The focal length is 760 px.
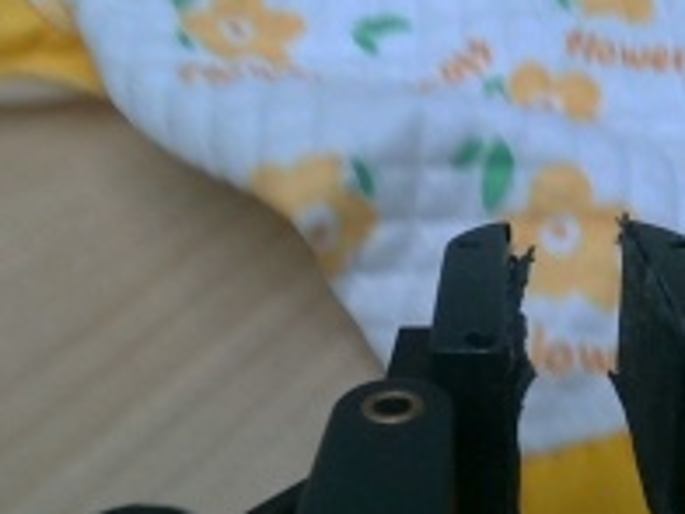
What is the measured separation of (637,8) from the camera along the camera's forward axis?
183 mm

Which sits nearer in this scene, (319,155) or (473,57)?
(319,155)

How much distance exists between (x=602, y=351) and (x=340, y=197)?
0.189 ft

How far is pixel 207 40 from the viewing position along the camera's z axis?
0.186 metres

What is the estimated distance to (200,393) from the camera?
0.535 feet

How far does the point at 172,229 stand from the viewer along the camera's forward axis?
0.608 ft

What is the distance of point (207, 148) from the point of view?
0.534 ft

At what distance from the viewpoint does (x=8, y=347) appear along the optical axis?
176 millimetres

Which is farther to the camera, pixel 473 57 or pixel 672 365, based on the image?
pixel 473 57

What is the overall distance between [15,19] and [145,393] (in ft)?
0.344

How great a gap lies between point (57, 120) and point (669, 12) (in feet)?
0.517

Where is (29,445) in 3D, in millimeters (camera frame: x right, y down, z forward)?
(-60, 37, 163)

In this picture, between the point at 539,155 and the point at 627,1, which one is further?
the point at 627,1

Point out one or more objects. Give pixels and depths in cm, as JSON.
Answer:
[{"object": "small dress", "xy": [536, 54], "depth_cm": 18.0}]

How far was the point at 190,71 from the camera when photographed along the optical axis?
0.176 metres

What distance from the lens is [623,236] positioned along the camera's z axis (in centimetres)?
9.7

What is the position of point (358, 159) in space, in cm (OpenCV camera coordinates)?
(0.3, -1.9, 15.0)

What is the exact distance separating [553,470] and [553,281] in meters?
0.034
